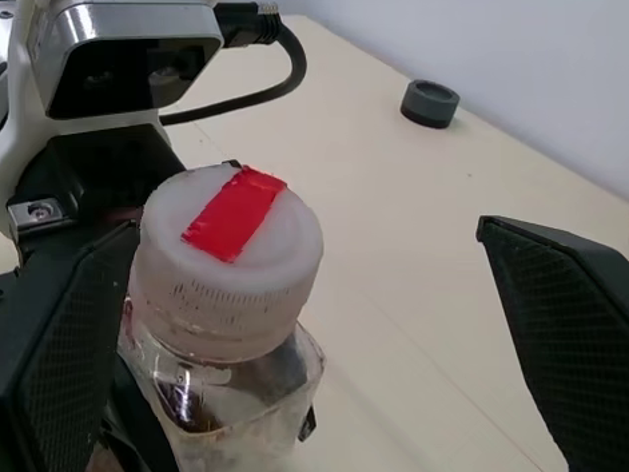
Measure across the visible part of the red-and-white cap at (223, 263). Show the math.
Real size ≈ 4.8 cm
Edges: (196, 355), (251, 170)
Size in pixels = √((251 - 196)² + (355 - 170)²) = 193 px
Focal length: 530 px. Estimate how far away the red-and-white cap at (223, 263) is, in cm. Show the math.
Distance from the camera = focal length · real size / size in pixels = 530 · 4.8 / 193 = 13.2 cm
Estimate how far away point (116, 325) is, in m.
0.088
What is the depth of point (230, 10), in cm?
15.8
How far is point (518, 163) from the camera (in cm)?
58.6
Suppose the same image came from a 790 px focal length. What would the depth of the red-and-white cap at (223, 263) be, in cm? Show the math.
Distance from the camera = focal length · real size / size in pixels = 790 · 4.8 / 193 = 19.6 cm
